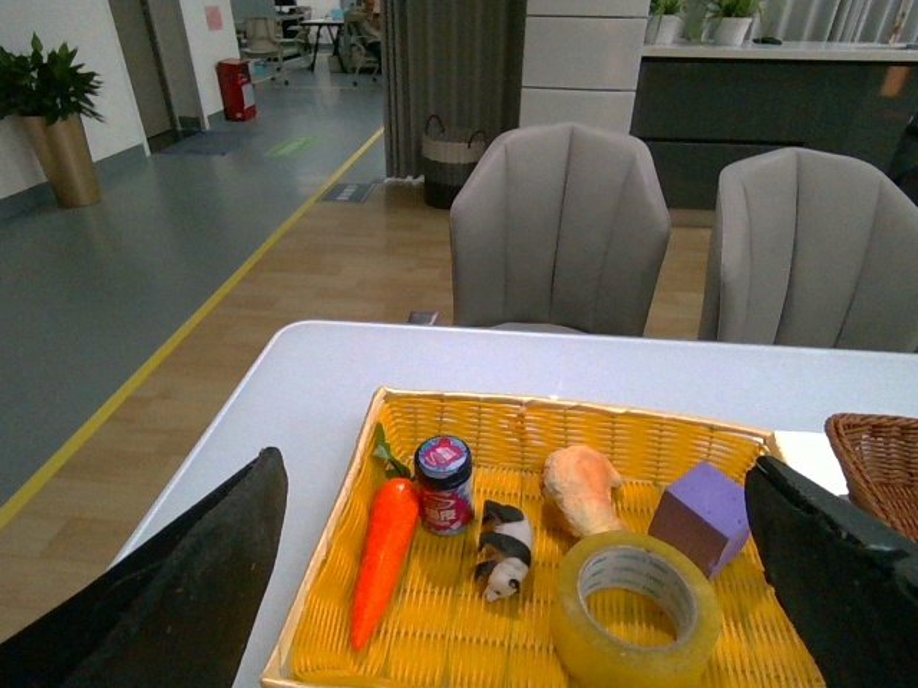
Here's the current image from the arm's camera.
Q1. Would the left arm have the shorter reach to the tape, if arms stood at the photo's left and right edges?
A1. No

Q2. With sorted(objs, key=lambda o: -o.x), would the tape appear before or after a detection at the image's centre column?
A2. Before

